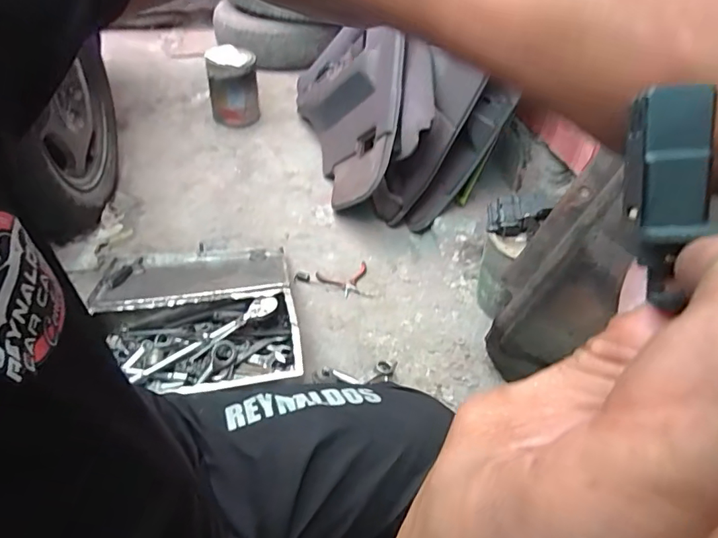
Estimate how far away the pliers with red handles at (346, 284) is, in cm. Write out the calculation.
Opposite edges: (316, 280), (367, 270)
Real size ≈ 12.1 cm
Size in pixels = √((367 − 316)² + (280 − 270)²) = 52 px
Focal length ≈ 500 px
Distance = focal length × real size / size in pixels = 500 × 12.1 / 52 = 116.3 cm
